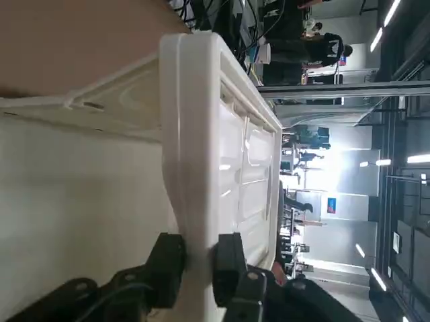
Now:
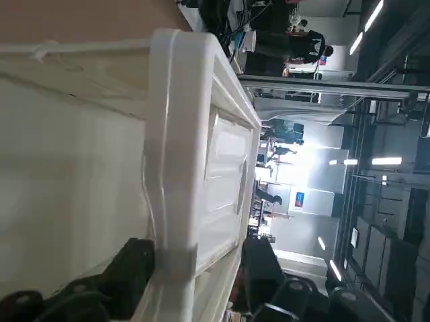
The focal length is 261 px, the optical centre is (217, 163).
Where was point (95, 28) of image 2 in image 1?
[116, 65]
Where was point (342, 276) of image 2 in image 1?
[387, 285]
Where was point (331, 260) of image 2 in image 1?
[372, 268]
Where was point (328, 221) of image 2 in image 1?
[365, 226]
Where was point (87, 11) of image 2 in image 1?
[108, 51]
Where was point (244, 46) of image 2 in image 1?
[259, 59]
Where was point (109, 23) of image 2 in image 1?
[129, 58]
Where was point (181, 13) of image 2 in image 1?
hidden
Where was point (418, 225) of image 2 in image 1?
out of view
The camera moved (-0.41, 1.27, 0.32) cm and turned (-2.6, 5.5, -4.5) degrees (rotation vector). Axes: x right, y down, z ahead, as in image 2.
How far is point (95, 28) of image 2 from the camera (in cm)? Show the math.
In image 1: (116, 65)
Lens distortion: small
With the camera's turn undone = (116, 65) rotated by (2.6, -5.5, 4.5) degrees = (93, 38)
Shift in y = 38 - 28 = 10 px
Pixels from centre = 38 - 163 = -125 px
Depth = (focal length * move down - pixels from centre * move ahead) / shift = (261 * 1.27 - (-125) * 0.32) / 10 = (331.47 - (-40)) / 10 = 371.47 / 10 = 37.1 cm
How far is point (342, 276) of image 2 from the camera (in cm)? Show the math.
In image 1: (387, 285)
Lens distortion: small
With the camera's turn undone = (387, 285) rotated by (2.6, -5.5, 4.5) degrees = (342, 276)
Shift in x = 342 - 342 = 0 px, too small to triangulate
Depth by eye: about 680.8 cm
